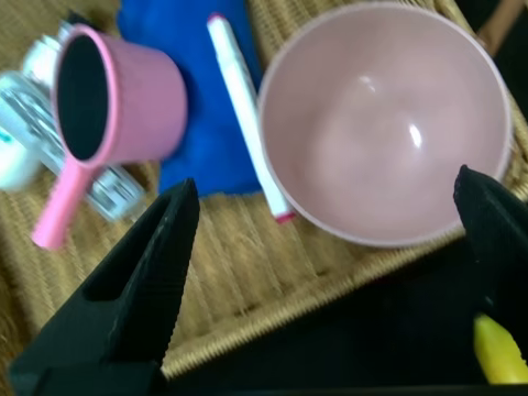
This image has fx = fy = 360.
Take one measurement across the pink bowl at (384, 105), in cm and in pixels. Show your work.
Physical size ≈ 14.6 cm
Opposite edges: (262, 124), (510, 124)
Size in pixels = 510 - 262 = 248 px
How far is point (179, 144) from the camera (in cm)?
25.3
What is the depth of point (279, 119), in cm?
22.8
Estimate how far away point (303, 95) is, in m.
0.245
